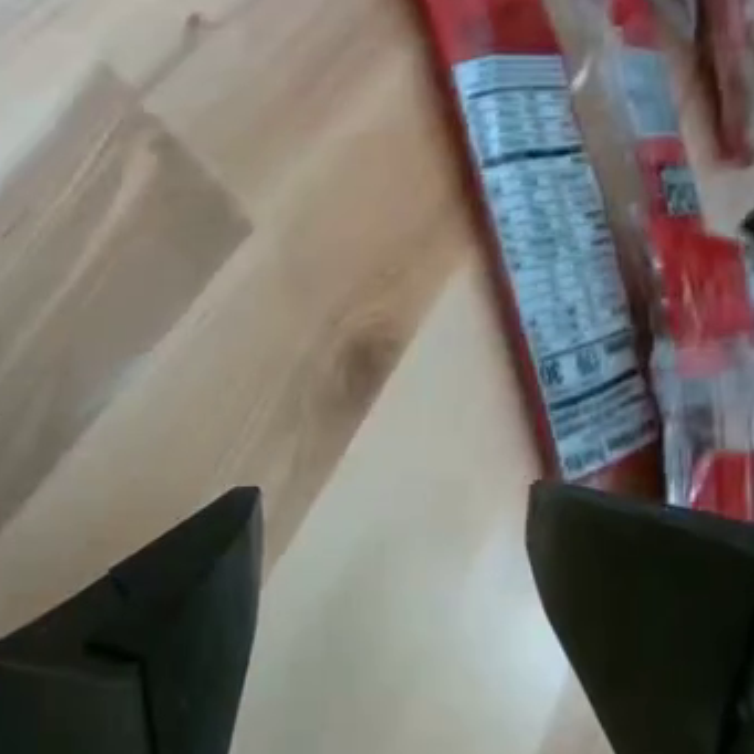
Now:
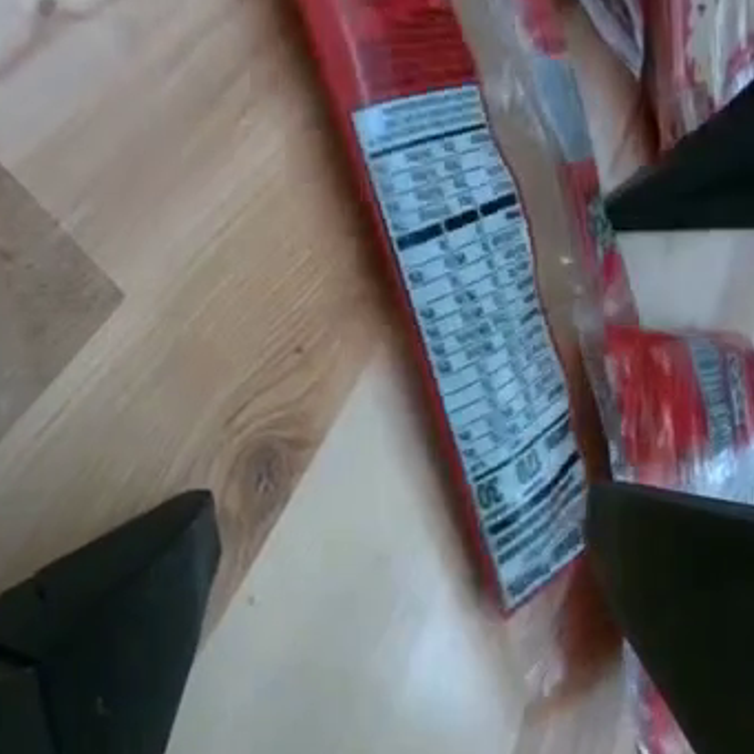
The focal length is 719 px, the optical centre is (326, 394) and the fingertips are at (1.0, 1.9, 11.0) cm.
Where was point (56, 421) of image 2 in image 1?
[205, 318]
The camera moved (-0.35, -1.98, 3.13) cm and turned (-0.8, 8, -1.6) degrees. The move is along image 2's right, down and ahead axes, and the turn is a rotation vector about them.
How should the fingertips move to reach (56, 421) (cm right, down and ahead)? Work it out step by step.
Match in image 1: (205, 318)
Lens distortion: small
Without the rotation = (205, 318) rotated by (0.8, -8, 1.6) degrees = (101, 300)
Shift in y = 300 - 421 = -121 px
Pixels from centre = 300 - 394 = -94 px
Depth = (focal length * move down - pixels from centre * move ahead) / shift = (719 * (-1.98) - (-94) * 3.13) / (-121) = (-1423.62 - (-294.22)) / (-121) = -1129.4 / (-121) = 9.3 cm
Right of the camera = (x - centre x) * depth / focal length = (56 - 326) * 9.3 / 719 = -3.5 cm
Down from the camera = (y - centre y) * depth / focal length = (421 - 394) * 9.3 / 719 = 0.3 cm
From the fingertips = (right, down, depth) - fingertips = (-3.5, 0.3, 9.3) - (1.0, 1.9, 11.0) = (-4.5, -1.6, -1.7) cm
Between the fingers? no
